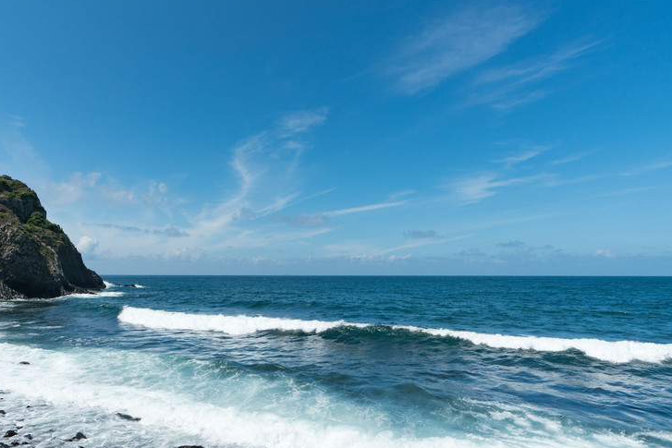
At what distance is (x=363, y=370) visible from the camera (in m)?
16.3

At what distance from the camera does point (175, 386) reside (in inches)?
499

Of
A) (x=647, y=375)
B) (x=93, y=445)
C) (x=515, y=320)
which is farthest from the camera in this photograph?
(x=515, y=320)

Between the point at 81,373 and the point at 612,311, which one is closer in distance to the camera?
the point at 81,373

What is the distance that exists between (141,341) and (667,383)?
25506mm

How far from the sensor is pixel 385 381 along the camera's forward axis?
48.6 ft

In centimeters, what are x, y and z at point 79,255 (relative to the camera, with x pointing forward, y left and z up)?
(6265, 4812, -604)

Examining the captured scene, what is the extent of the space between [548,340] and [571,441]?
16210mm

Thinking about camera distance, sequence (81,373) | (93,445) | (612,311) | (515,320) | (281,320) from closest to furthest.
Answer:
(93,445) < (81,373) < (281,320) < (515,320) < (612,311)

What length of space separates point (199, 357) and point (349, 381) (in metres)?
7.61

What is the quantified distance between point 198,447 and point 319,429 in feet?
10.6

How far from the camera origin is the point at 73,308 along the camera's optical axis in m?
35.8

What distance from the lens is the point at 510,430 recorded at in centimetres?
1092

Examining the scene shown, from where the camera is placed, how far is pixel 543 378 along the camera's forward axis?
17083mm

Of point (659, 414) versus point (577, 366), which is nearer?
point (659, 414)

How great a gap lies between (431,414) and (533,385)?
21.2ft

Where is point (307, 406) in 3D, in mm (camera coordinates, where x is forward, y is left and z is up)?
(11507, 1012, -5813)

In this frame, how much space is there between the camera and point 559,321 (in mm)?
36921

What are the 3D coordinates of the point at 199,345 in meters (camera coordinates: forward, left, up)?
(20.37, 8.09, -7.16)

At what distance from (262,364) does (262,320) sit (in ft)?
46.1

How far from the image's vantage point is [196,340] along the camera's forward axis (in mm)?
22138

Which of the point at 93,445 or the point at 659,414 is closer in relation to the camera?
the point at 93,445

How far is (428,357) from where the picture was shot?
1971cm
